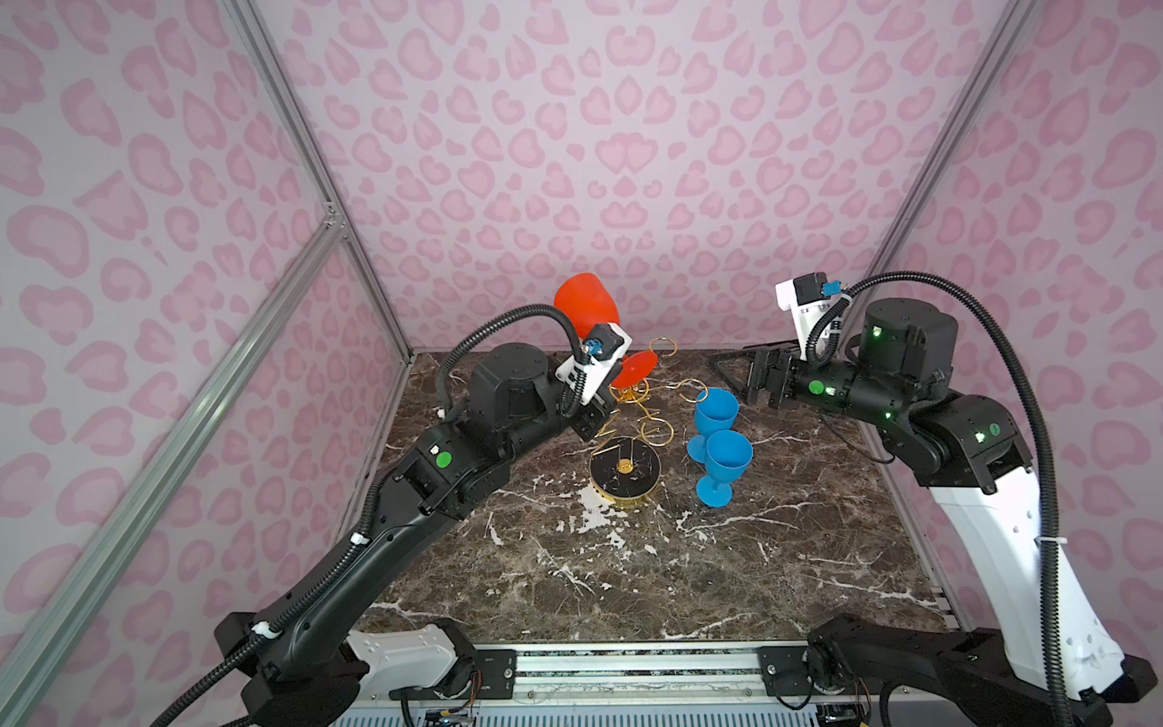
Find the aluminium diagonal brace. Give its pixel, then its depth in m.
(154, 472), 0.552 m
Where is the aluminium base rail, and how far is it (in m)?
(581, 677), 0.757 m
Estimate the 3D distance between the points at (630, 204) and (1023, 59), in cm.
66.9
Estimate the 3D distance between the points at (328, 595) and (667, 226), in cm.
90.3
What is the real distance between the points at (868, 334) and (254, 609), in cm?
97.2
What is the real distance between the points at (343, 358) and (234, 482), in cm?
35.4
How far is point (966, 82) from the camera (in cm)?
78.7
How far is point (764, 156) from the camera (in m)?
0.891
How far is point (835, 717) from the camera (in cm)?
73.3
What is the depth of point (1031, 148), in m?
0.715
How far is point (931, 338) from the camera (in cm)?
38.0
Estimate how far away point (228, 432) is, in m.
0.695
